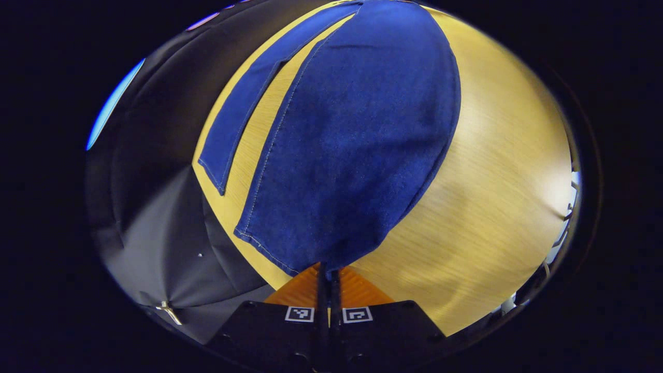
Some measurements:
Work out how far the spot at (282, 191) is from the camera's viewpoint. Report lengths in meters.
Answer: 0.156m
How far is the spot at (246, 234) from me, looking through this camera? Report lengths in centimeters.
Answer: 18.3cm
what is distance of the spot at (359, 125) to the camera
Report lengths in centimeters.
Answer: 11.5cm
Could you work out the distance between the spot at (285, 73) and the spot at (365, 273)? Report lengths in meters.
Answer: 0.296m
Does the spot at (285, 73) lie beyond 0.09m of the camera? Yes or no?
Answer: yes
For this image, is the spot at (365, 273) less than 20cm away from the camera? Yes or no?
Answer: yes
